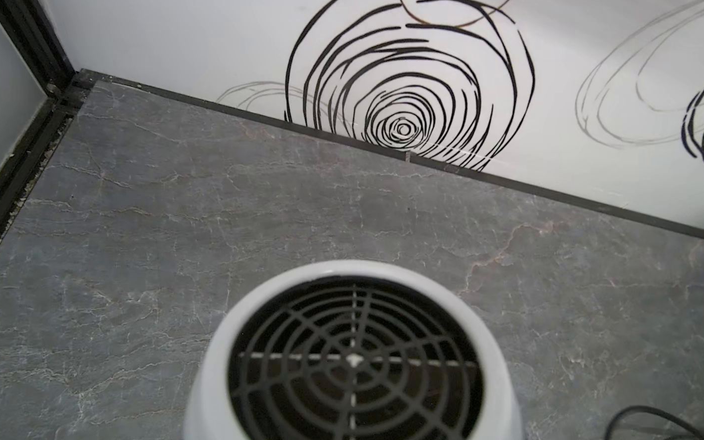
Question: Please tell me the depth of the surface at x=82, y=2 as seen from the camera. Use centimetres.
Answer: 36.4 centimeters, roughly.

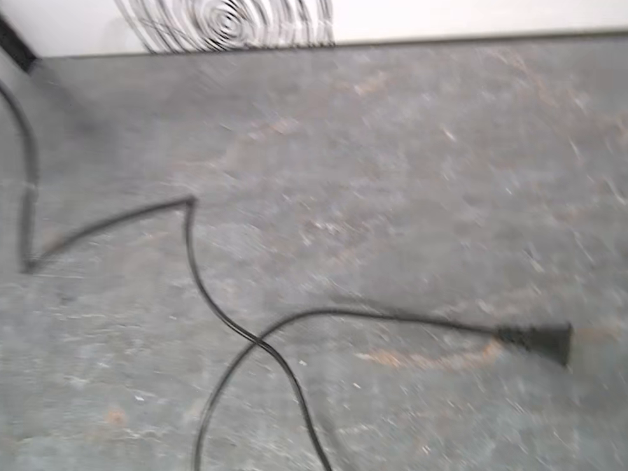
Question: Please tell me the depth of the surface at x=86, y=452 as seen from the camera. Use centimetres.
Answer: 34.8 centimeters, roughly.

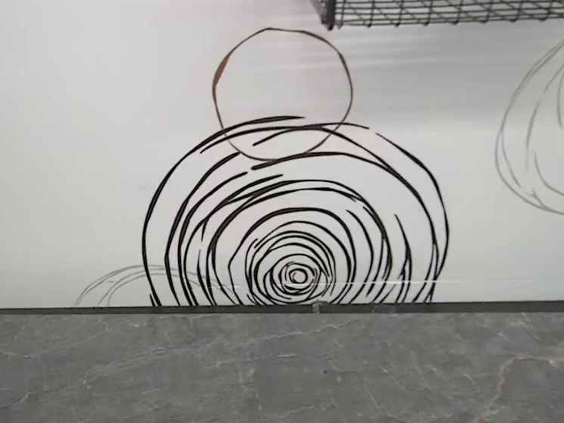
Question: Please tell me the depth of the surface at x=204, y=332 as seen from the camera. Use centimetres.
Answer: 50.5 centimeters, roughly.

